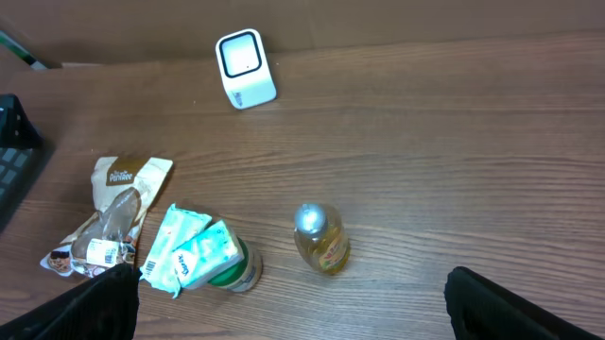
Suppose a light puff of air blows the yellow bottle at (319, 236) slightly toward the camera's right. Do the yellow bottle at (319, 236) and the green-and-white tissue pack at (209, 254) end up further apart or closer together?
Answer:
Further apart
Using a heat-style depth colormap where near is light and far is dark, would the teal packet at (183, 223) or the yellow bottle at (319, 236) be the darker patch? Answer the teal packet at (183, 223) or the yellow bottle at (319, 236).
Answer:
The teal packet
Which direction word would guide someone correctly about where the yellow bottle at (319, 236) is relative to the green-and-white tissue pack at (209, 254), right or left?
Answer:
Right
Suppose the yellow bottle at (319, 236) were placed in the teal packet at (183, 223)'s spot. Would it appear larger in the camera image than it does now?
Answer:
No
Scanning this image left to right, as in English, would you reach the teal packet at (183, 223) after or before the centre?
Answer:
Before
